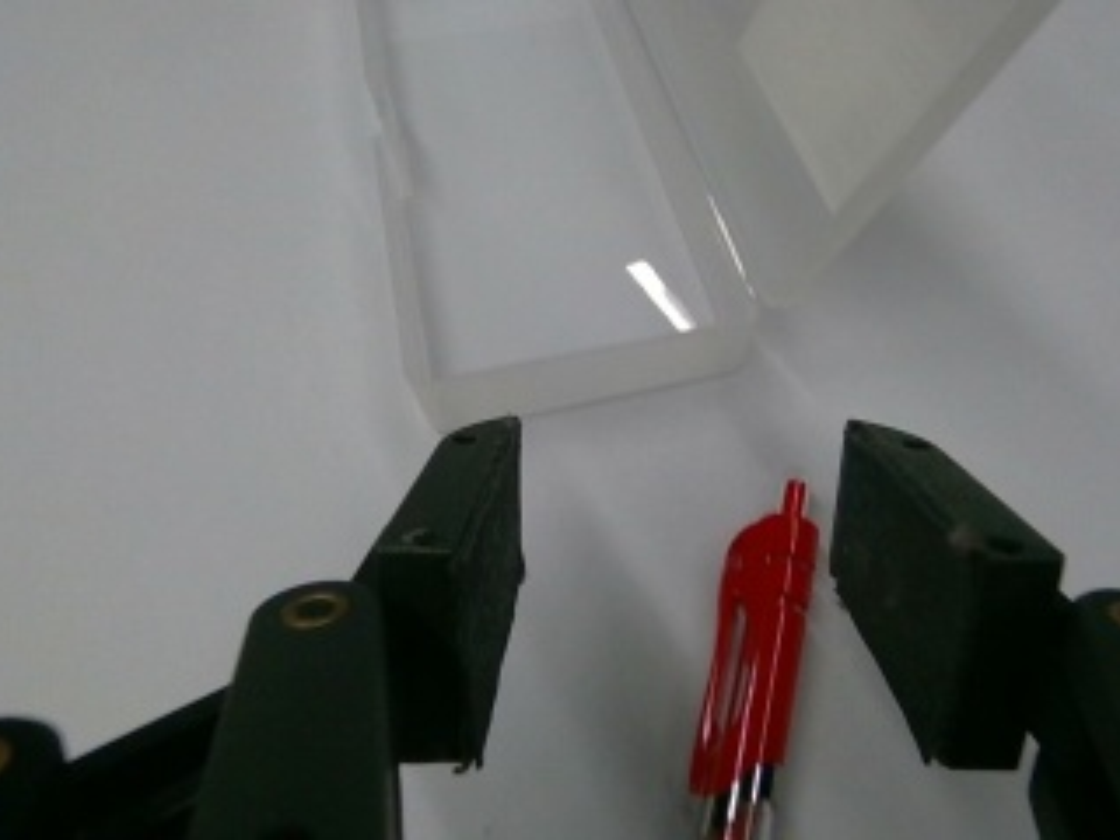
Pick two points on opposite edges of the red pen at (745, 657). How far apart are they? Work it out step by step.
Actual span: about 1.3 cm
Edge pixels: (716, 653), (796, 666)
Apparent span = sqrt((796 - 716)^2 + (666 - 653)^2) = 81 px
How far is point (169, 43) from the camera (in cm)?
22.9
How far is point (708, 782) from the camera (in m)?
0.122
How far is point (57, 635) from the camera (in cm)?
13.9
